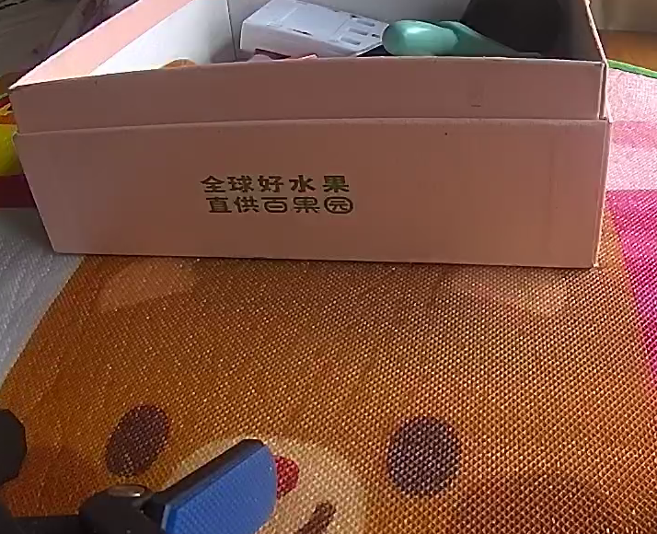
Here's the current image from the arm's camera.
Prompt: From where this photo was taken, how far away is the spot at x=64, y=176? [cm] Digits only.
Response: 22.8

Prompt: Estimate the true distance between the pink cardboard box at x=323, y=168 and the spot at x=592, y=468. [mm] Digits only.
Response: 113

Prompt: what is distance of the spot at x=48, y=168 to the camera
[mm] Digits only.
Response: 228

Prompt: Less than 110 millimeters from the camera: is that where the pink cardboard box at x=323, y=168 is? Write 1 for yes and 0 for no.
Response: 0

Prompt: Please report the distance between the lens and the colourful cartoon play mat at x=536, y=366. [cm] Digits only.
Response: 17.3

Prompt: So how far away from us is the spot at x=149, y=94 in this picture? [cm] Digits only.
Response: 20.2

